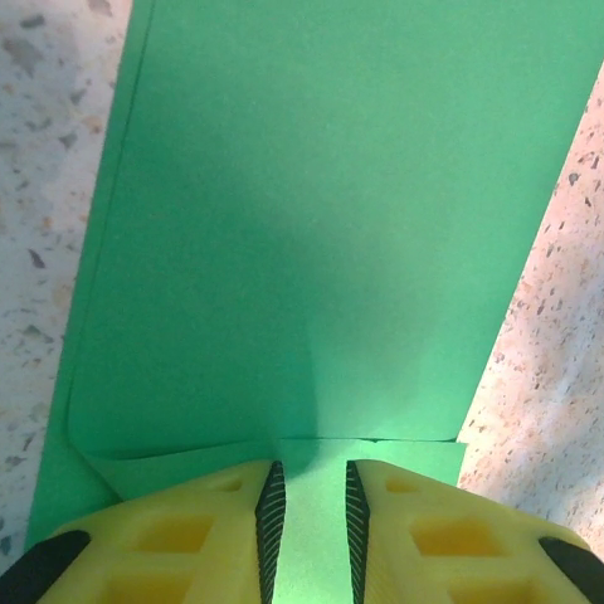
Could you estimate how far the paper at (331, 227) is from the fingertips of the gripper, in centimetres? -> 4.8
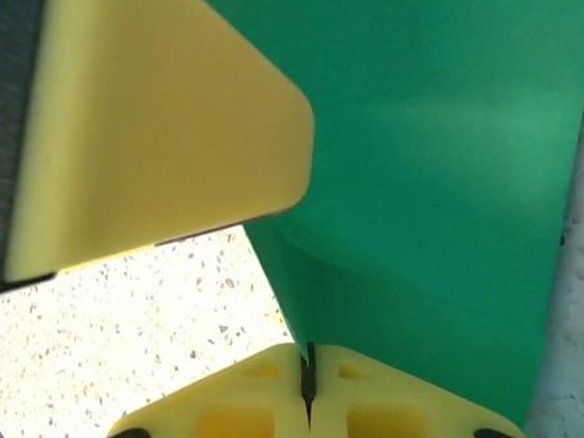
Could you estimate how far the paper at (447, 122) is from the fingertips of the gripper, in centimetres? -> 6.5
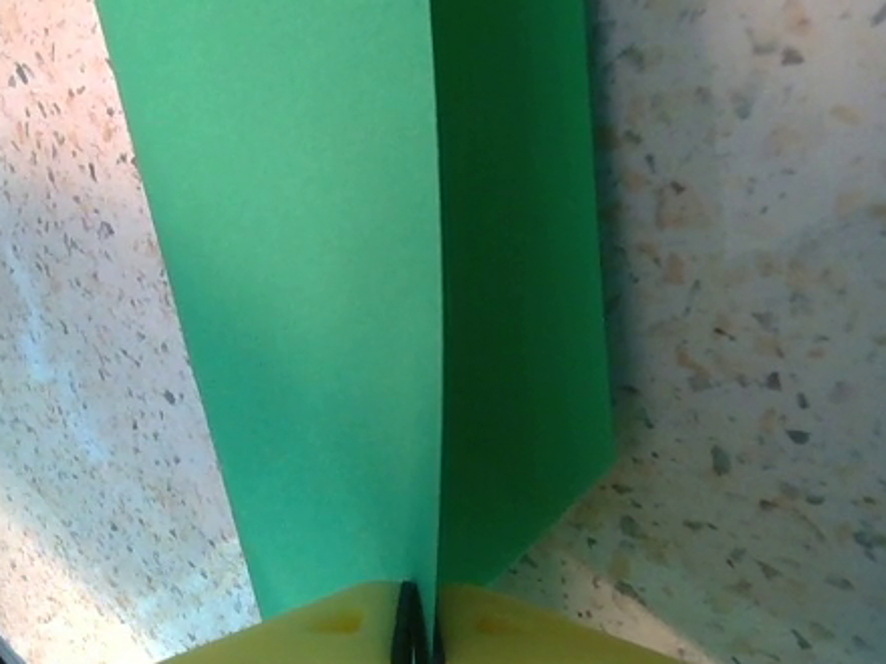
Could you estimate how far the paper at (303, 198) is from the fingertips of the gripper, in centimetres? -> 5.3
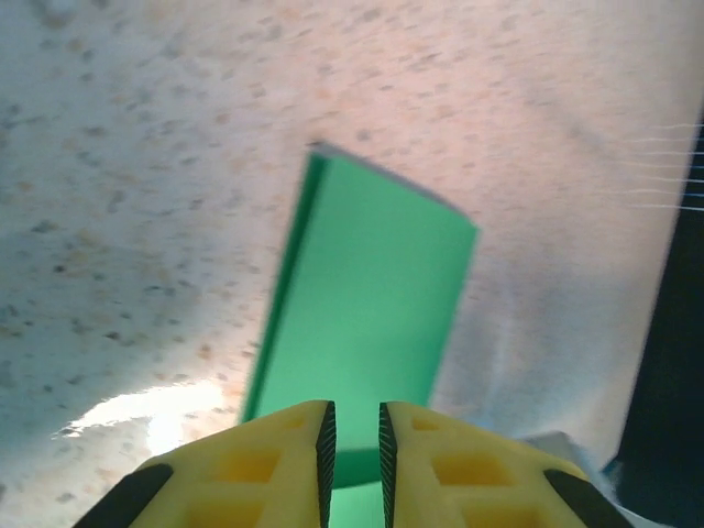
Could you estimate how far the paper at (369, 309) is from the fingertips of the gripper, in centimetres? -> 6.1
